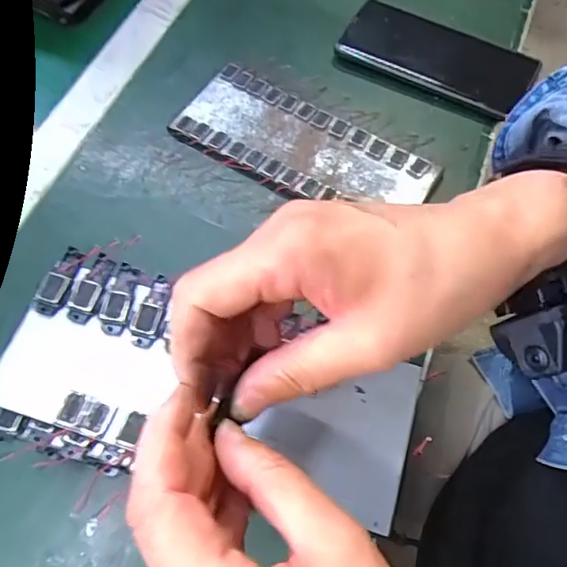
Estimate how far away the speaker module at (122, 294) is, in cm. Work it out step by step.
Endpoints: (128, 264), (108, 334)
Real size ≈ 3.8 cm
Size in the image = sqrt((128 - 108)^2 + (334 - 264)^2) = 73 px
Focal length ≈ 530 px
Depth = focal length * real size / size in the image = 530 * 3.8 / 73 = 27.6 cm
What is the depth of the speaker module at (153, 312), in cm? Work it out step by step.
Endpoints: (162, 276), (139, 347)
Real size ≈ 3.9 cm
Size in the image = sqrt((162 - 139)^2 + (347 - 276)^2) = 75 px
Depth = focal length * real size / size in the image = 530 * 3.9 / 75 = 27.6 cm
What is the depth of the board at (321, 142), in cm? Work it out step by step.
Endpoints: (201, 90), (425, 202)
Real size ≈ 19.3 cm
Size in the image = sqrt((425 - 201)^2 + (202 - 90)^2) = 250 px
Depth = focal length * real size / size in the image = 530 * 19.3 / 250 = 40.9 cm
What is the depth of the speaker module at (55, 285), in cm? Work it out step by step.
Endpoints: (74, 247), (41, 314)
Real size ≈ 4.0 cm
Size in the image = sqrt((74 - 41)^2 + (314 - 247)^2) = 75 px
Depth = focal length * real size / size in the image = 530 * 4.0 / 75 = 28.3 cm
